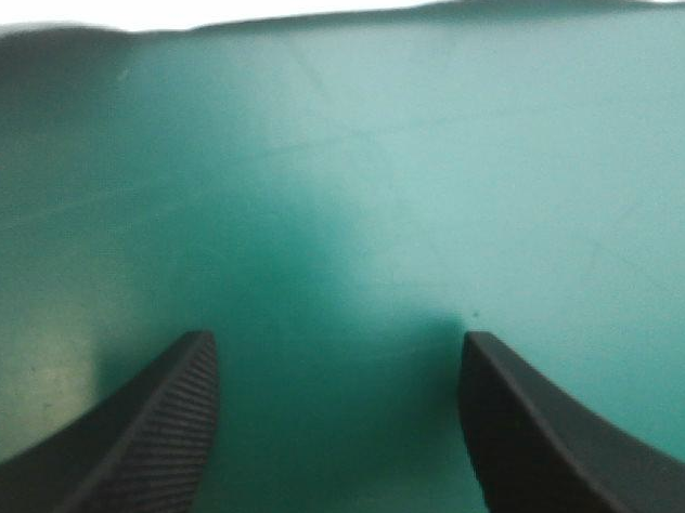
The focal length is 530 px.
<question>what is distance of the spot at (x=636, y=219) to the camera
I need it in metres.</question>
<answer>Approximately 0.126m.</answer>
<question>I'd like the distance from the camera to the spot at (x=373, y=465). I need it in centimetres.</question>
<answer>Approximately 12.6cm.</answer>
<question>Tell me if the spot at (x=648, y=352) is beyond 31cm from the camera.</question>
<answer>No.</answer>
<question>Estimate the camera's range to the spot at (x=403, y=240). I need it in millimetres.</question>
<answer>Approximately 121mm.</answer>
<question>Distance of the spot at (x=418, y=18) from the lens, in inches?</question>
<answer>Approximately 4.6in.</answer>
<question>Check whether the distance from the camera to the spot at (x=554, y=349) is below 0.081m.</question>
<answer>No.</answer>
